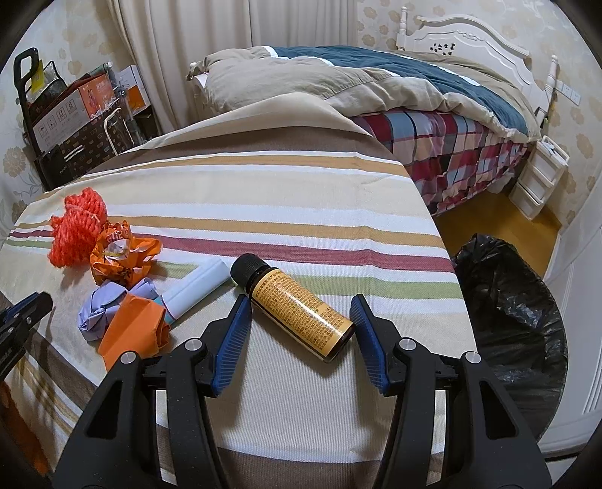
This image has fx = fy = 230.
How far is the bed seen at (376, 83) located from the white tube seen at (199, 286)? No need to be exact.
~16 in
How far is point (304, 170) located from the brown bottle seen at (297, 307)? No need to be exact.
~5 in
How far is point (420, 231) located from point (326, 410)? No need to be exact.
~5 in
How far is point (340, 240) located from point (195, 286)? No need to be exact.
~4 in
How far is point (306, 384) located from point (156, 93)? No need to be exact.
~75 in
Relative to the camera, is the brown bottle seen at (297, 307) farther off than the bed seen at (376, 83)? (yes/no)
no
